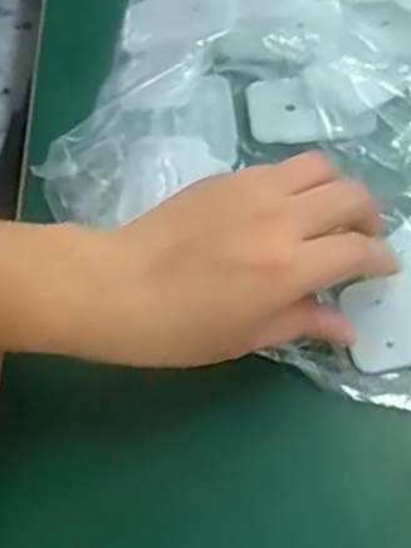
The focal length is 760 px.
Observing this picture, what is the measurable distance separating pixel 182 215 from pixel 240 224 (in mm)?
25

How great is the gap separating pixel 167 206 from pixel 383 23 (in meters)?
0.20

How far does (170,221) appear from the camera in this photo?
0.30m

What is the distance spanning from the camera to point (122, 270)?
29.1cm

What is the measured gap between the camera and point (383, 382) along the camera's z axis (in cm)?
34.7

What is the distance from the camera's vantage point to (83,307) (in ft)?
0.95

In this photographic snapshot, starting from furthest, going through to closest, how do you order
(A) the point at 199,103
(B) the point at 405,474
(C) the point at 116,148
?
(A) the point at 199,103 → (C) the point at 116,148 → (B) the point at 405,474

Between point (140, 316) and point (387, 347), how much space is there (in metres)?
0.13

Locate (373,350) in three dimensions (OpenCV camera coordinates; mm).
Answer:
(79, 36, 352)

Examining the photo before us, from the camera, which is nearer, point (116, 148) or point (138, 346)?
point (138, 346)

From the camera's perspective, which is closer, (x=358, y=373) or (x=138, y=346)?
(x=138, y=346)

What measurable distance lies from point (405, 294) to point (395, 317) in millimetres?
12

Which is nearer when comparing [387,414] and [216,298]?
[216,298]

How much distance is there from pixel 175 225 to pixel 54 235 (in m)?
0.05

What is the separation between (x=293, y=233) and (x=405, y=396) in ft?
0.34

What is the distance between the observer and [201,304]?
29.1cm

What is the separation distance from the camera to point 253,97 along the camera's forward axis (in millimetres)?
420

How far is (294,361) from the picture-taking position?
1.160ft

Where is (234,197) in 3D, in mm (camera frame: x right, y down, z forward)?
(12, -30, 305)

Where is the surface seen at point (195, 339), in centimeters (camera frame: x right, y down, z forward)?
(-0.4, 2.6, 29.8)

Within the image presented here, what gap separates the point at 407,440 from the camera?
334 millimetres

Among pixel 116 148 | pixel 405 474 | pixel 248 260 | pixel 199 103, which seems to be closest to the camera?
pixel 248 260

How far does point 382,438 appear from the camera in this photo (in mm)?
338
